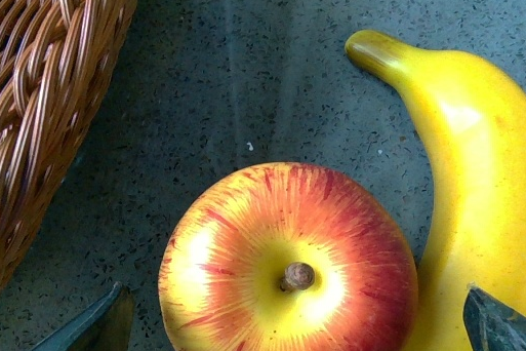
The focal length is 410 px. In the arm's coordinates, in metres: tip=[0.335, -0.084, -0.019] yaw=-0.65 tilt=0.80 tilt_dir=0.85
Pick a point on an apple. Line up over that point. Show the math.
Apple: at (287, 287)
Where the gripper would land: (292, 298)
Error right in the picture ~ -0.001 m
Error up in the picture ~ 0.003 m
Picture right, in the arm's axes = (cos(yaw), sin(yaw)) = (cos(-0.65), sin(-0.65)) = (0.796, -0.605)
Picture up, in the arm's axes = (-sin(yaw), cos(yaw)) = (0.605, 0.796)
Move = error right * picture right + error up * picture up = -0.001 * (0.796, -0.605) + 0.003 * (0.605, 0.796) = (0.001, 0.003) m
Goal = tip + move = (0.335, -0.084) + (0.001, 0.003) = (0.336, -0.081) m
Length of the move = sqrt(0.001**2 + 0.003**2) = 0.003 m
Lined up before moving (within 0.02 m)? 0.003 < 0.02, so yes
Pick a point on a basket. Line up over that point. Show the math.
Basket: at (13, 115)
Where the gripper would land: (292, 298)
Error right in the picture ~ -0.072 m
Error up in the picture ~ 0.043 m
Picture right, in the arm's axes = (cos(yaw), sin(yaw)) = (cos(-0.65), sin(-0.65)) = (0.796, -0.605)
Picture up, in the arm's axes = (-sin(yaw), cos(yaw)) = (0.605, 0.796)
Move = error right * picture right + error up * picture up = -0.072 * (0.796, -0.605) + 0.043 * (0.605, 0.796) = (-0.031, 0.078) m
Goal = tip + move = (0.335, -0.084) + (-0.031, 0.078) = (0.304, -0.006) m
Length of the move = sqrt((-0.031)**2 + 0.078**2) = 0.084 m
Lined up before moving (within 0.02 m)? 0.084 >= 0.02, so no
